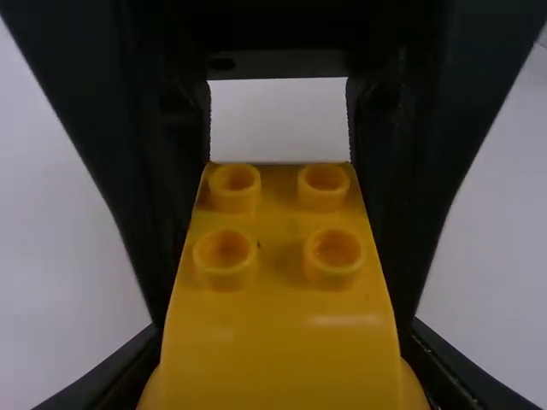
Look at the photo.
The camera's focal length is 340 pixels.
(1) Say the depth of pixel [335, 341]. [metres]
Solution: Its depth is about 0.046 m.
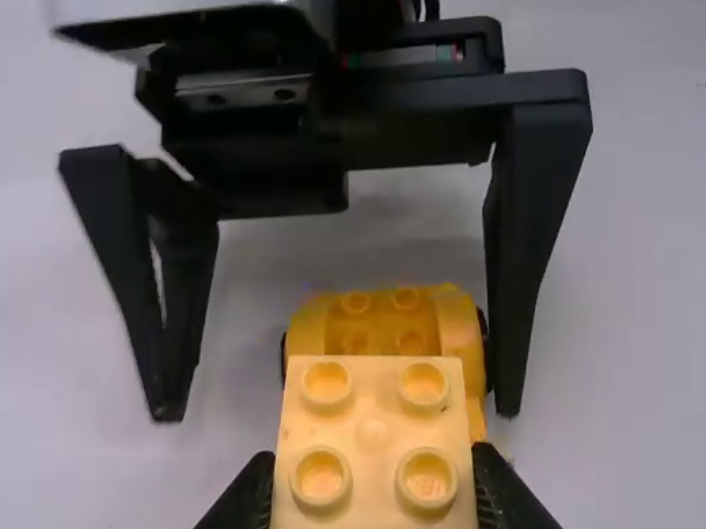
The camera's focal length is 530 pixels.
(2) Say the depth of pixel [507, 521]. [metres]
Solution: Its depth is about 0.065 m.
